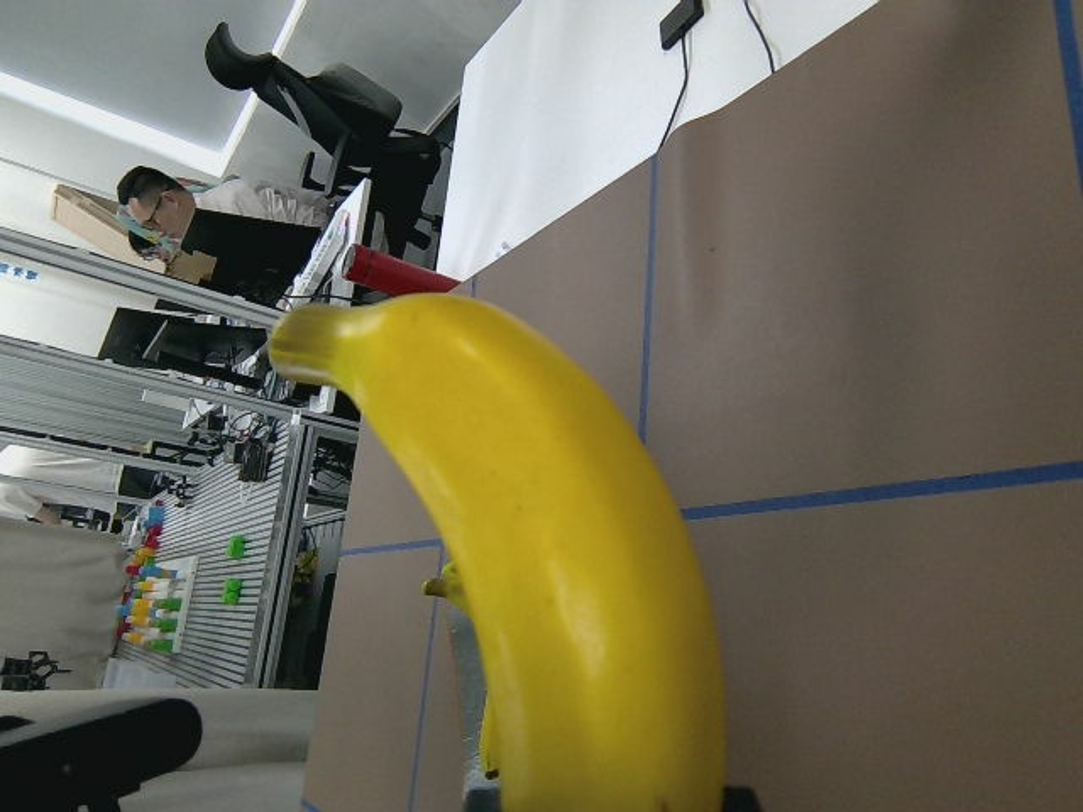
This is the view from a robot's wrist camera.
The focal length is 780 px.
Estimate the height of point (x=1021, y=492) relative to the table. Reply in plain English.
Its height is 0.0 in.
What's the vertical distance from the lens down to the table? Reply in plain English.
It's 18.8 in up.
